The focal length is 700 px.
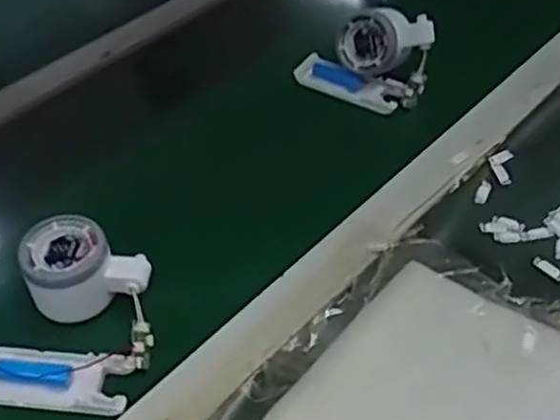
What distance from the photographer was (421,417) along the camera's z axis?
41.7 cm

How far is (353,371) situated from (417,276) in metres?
0.10

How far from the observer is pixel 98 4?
1497 mm

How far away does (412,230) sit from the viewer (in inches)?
20.67

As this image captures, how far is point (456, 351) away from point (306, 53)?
0.35 metres

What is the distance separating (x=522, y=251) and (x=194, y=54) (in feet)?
1.20

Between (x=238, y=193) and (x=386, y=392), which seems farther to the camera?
(x=238, y=193)

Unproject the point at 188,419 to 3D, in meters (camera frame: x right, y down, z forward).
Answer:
(-0.056, 0.129, 0.423)

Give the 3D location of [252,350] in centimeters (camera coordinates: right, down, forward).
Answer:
(-1.9, 9.4, 46.1)

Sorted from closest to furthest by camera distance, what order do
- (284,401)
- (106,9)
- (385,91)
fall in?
(284,401), (385,91), (106,9)

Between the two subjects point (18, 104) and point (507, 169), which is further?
point (18, 104)

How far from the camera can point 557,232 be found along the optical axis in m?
0.54

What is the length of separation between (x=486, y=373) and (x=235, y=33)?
0.41 meters

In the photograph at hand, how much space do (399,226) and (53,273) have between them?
25.5 centimetres

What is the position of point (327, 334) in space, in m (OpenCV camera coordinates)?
(0.032, 0.083, 0.461)

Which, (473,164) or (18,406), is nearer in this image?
(18,406)

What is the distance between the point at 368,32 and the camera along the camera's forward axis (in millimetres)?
630

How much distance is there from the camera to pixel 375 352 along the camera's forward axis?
454 millimetres

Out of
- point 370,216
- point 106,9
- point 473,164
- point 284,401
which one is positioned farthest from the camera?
point 106,9

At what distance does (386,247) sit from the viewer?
51.2 centimetres

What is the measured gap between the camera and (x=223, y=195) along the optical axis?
2.292 ft

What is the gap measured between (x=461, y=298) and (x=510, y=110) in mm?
210

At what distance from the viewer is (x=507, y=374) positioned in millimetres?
439
